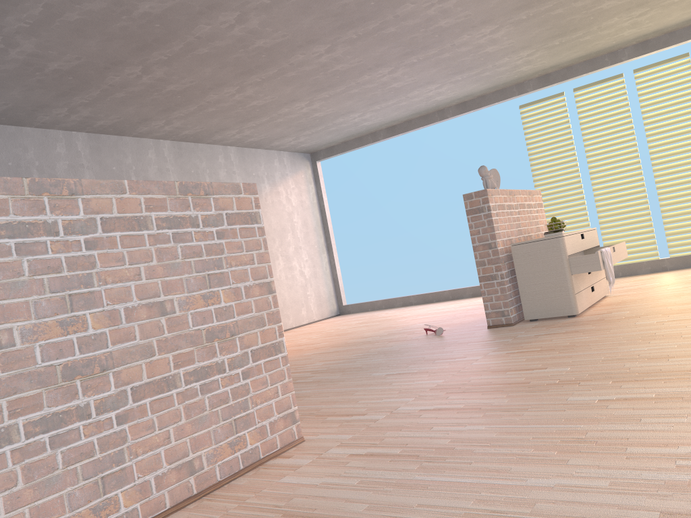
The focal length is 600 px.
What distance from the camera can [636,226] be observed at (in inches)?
261

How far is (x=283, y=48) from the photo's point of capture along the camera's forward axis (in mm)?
4751

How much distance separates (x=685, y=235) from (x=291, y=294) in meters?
4.75

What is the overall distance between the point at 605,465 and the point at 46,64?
170 inches

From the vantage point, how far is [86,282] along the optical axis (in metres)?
1.75

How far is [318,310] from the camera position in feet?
28.0

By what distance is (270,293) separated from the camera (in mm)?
2384

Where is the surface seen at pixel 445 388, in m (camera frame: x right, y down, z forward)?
(0.48, 0.62, 2.87)

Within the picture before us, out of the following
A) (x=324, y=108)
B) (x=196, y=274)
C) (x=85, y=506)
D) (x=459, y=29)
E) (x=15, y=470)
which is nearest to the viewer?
(x=15, y=470)

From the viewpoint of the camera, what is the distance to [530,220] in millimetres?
5276

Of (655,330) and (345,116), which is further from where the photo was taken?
(345,116)

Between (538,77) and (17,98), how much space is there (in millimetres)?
5460

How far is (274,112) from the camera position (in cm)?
651

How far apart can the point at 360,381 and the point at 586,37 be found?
444cm

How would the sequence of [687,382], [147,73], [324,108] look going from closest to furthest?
[687,382] → [147,73] → [324,108]

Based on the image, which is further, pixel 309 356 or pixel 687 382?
pixel 309 356

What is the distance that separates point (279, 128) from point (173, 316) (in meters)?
5.51

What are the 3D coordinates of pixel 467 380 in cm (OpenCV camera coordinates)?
(60, 60, 294)

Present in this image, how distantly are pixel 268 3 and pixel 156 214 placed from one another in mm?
2497

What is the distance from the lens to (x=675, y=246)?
642 centimetres

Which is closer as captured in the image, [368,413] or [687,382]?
[687,382]

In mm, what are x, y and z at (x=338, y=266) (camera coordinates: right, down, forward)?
(-106, 116, 8976)

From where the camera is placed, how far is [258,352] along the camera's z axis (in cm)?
227
